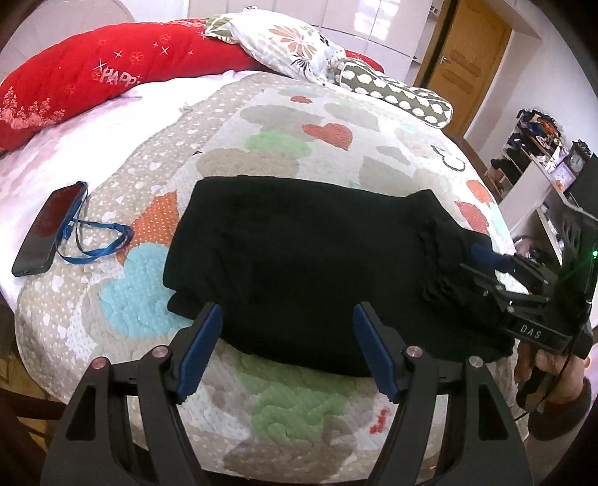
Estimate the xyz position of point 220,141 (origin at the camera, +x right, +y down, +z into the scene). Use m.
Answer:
(-0.093, -0.144, 0.291)

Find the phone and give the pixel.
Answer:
[49, 228]

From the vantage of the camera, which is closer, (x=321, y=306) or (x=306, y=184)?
(x=321, y=306)

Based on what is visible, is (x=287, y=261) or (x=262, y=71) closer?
(x=287, y=261)

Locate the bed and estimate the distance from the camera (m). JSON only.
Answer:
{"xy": [262, 419], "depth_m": 0.122}

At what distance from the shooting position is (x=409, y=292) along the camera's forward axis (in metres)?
0.18

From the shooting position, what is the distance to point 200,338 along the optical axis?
3.22 inches

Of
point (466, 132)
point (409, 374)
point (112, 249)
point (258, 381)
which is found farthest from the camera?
point (466, 132)

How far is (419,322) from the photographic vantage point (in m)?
0.17

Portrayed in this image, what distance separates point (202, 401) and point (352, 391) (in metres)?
0.11

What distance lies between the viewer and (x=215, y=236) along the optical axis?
166 mm

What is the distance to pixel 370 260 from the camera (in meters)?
0.19

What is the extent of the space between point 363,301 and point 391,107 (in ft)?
2.10

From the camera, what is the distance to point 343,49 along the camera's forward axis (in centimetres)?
66.9

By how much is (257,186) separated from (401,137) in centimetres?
39.2

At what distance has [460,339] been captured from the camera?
156 mm

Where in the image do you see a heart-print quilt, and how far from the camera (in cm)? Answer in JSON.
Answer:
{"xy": [336, 123], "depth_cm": 37.9}

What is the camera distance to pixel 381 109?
0.52 metres

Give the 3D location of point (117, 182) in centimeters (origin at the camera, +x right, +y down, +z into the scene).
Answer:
(-21.0, -7.7, 22.1)

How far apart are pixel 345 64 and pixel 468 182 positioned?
47.5cm
